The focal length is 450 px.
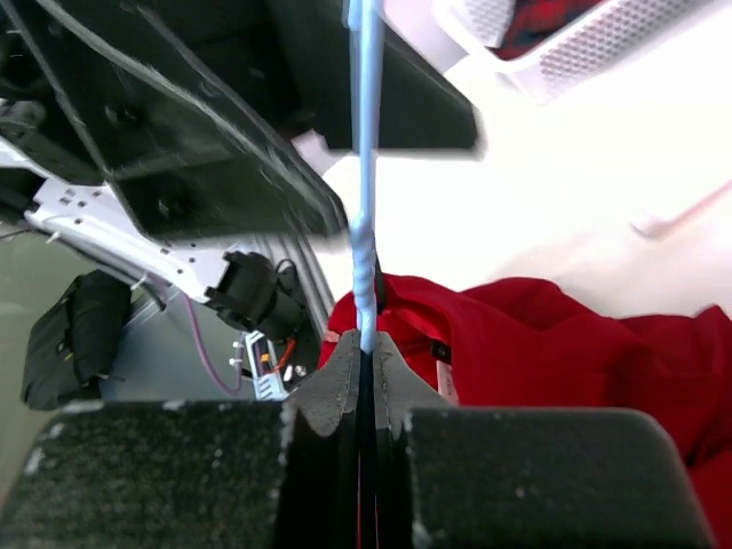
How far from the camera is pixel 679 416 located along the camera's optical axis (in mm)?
284

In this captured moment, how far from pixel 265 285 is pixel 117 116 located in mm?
431

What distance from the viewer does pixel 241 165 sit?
120 millimetres

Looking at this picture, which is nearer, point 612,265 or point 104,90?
point 104,90

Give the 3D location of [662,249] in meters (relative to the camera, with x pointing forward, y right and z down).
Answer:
(0.406, 0.267, -0.026)

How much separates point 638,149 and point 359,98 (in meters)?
0.424

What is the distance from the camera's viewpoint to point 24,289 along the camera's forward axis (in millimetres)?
980

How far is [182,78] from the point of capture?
0.376 feet

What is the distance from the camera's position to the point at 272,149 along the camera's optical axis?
0.111 meters

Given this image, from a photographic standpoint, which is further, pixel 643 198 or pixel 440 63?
pixel 440 63

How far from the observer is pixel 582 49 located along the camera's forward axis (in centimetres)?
54.3

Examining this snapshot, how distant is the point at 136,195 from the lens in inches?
5.77

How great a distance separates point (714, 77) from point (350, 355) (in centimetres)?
54.4

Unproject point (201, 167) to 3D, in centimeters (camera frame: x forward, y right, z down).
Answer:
(13.2, -5.0, -3.3)

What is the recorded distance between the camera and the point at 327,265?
644 millimetres

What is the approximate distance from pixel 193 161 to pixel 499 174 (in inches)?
18.81

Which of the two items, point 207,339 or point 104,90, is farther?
point 207,339
